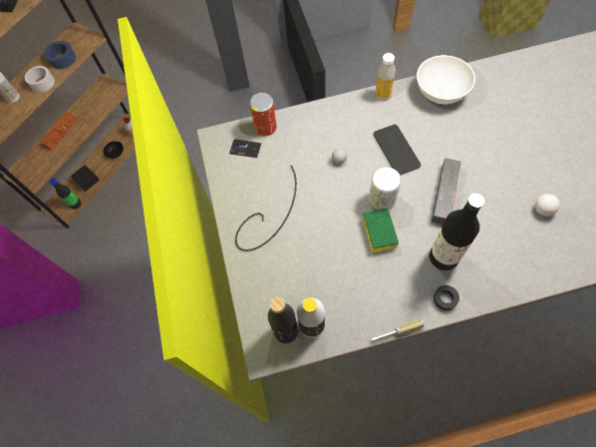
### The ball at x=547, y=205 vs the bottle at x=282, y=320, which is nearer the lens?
Going with the bottle.

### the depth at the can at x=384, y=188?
It's 1.22 meters away.

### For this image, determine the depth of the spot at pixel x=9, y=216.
2.46 meters or so.

